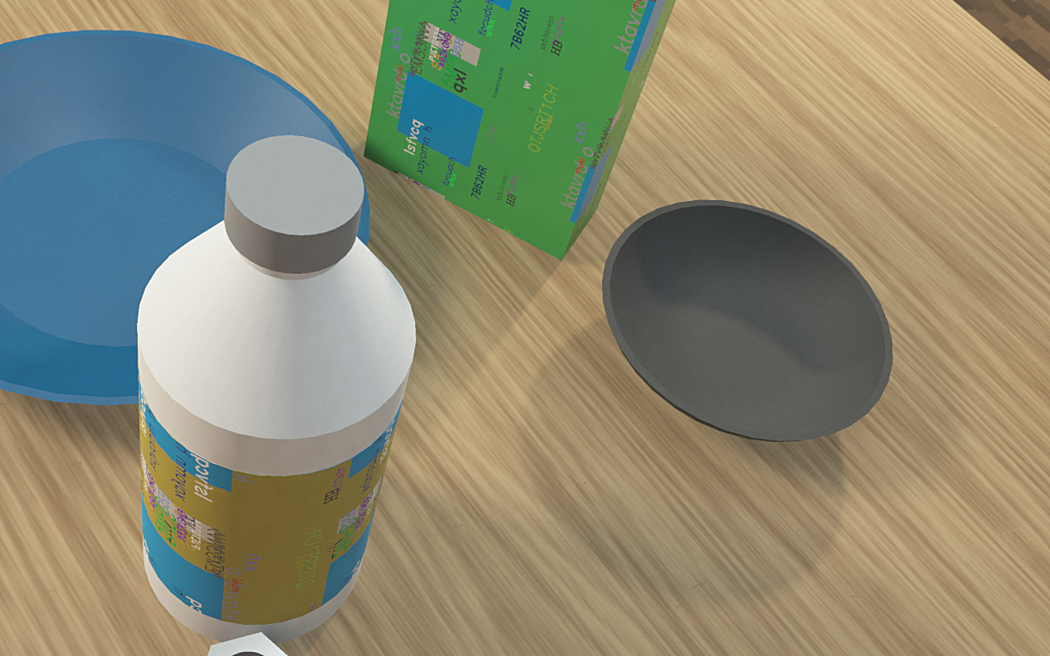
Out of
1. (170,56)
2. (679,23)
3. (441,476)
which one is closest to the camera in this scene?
(441,476)

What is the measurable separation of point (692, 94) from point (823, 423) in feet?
0.628

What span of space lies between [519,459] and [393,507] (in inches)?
1.94

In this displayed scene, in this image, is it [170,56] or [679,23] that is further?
[679,23]

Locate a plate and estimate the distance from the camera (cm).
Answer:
(116, 190), 48.7 cm

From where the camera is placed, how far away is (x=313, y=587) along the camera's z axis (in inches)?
14.85

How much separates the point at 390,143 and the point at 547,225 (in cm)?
7.1

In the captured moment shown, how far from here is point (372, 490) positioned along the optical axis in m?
0.359

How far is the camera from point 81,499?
1.355ft

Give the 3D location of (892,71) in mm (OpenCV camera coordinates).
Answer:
(181, -126, 643)

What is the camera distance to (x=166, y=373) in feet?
1.009

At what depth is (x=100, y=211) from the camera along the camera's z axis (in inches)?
18.89

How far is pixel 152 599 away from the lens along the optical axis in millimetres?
398

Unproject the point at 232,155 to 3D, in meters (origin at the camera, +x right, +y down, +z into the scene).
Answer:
(-0.113, -0.067, 0.506)

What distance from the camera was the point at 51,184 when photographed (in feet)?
1.582

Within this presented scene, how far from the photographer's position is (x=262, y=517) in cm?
33.5

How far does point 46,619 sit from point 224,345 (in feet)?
0.461

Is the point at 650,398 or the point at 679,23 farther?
the point at 679,23
